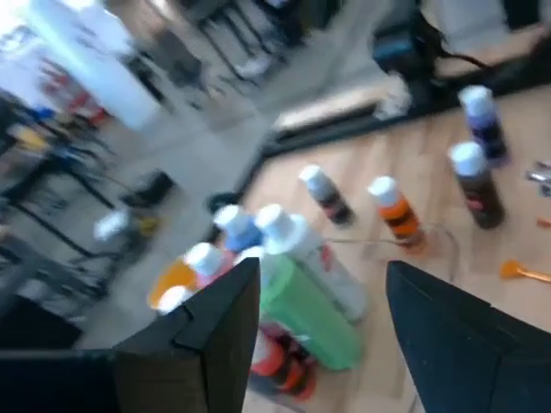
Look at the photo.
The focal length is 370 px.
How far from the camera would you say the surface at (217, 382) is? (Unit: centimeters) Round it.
From the viewpoint of this photo, the surface at (217, 382) is 7cm away.
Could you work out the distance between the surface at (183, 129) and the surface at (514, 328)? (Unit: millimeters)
The estimated distance from the surface at (514, 328) to the surface at (183, 129) is 5118mm.
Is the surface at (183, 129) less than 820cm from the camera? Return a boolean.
true
